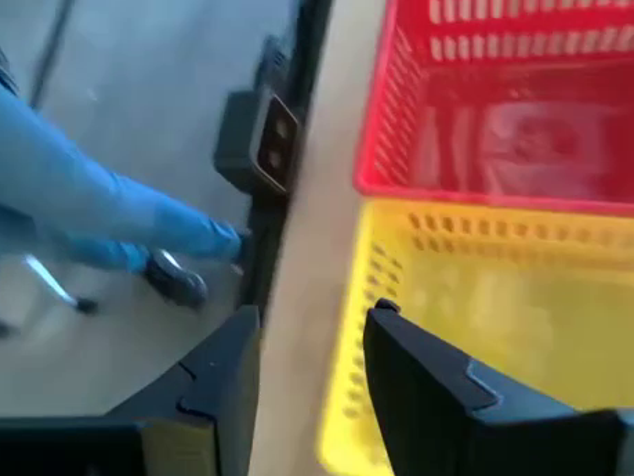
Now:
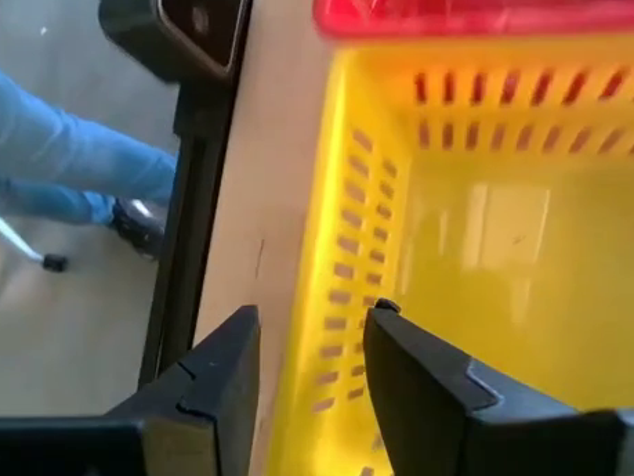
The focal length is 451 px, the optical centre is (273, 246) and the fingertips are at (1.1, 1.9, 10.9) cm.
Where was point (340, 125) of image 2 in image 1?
[365, 241]
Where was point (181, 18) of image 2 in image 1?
[263, 161]
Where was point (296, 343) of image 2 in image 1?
[332, 376]
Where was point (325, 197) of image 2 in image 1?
[354, 280]
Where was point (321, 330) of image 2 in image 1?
[350, 365]
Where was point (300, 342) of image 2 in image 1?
[335, 375]
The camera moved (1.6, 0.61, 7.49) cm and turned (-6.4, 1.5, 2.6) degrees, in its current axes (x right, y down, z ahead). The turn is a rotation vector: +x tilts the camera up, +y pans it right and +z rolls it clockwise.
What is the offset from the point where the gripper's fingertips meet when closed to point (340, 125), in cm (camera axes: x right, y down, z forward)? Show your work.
Same point in image 1: (365, 241)
Lens distortion: small
With the camera's turn undone = (365, 241) rotated by (6.4, -1.5, -2.6) degrees = (352, 187)
Parallax in y = 187 - 125 = 62 px
Pixels from centre = 187 - 246 = -59 px
Depth = (focal length · move down - pixels from centre · move ahead) / parallax = (451 · 0.61 - (-59) · 7.49) / 62 = (275.11 - (-441.91)) / 62 = 717.02 / 62 = 11.6 cm
Right of the camera = (x - centre x) · depth / focal length = (340 - 273) · 11.6 / 451 = 1.7 cm
Down from the camera = (y - centre y) · depth / focal length = (125 - 246) · 11.6 / 451 = -3.1 cm
Offset = (right, down, depth) - fingertips = (1.7, -3.1, 11.6) - (1.1, 1.9, 10.9) = (0.6, -5.0, 0.7) cm
Is that point where the fingertips would close? no
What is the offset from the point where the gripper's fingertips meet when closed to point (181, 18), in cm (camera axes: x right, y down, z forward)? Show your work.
Same point in image 1: (263, 161)
Lens distortion: small
With the camera's turn undone = (263, 161) rotated by (6.4, -1.5, -2.6) degrees = (246, 108)
Parallax in y = 108 - 18 = 90 px
Pixels from centre = 108 - 246 = -138 px
Depth = (focal length · move down - pixels from centre · move ahead) / parallax = (451 · 0.61 - (-138) · 7.49) / 90 = (275.11 - (-1033.62)) / 90 = 1308.73 / 90 = 14.5 cm
Right of the camera = (x - centre x) · depth / focal length = (181 - 273) · 14.5 / 451 = -3.0 cm
Down from the camera = (y - centre y) · depth / focal length = (18 - 246) · 14.5 / 451 = -7.3 cm
Offset = (right, down, depth) - fingertips = (-3.0, -7.3, 14.5) - (1.1, 1.9, 10.9) = (-4.1, -9.2, 3.6) cm
Is that point where the fingertips would close? no
